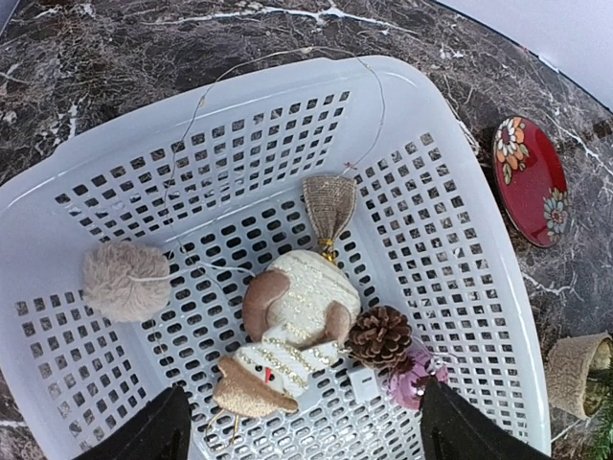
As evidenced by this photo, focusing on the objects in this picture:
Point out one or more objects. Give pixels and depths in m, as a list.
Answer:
- pine cone [380,335]: 0.207 m
- knitted ornament [288,332]: 0.211 m
- fluffy ball [124,281]: 0.164 m

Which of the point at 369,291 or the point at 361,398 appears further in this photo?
the point at 369,291

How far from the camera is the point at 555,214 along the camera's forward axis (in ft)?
1.06

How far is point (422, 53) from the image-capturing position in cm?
31.3

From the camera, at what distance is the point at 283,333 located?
201 millimetres

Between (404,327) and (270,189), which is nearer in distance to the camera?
(404,327)

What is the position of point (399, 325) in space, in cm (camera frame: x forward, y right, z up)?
(21.3, 7.0, -6.5)

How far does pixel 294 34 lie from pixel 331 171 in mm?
145

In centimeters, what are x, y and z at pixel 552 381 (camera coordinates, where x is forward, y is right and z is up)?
(28.0, 30.1, -17.8)

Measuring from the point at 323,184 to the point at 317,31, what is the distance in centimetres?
16.6

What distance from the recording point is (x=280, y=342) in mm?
202

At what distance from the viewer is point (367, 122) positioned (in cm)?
19.7

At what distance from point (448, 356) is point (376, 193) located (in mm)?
137

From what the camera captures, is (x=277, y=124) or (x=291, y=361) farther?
(x=291, y=361)

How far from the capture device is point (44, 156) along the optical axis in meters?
0.20

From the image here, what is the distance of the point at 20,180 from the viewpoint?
0.11m

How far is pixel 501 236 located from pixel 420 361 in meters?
0.10

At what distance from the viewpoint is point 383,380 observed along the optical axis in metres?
0.23
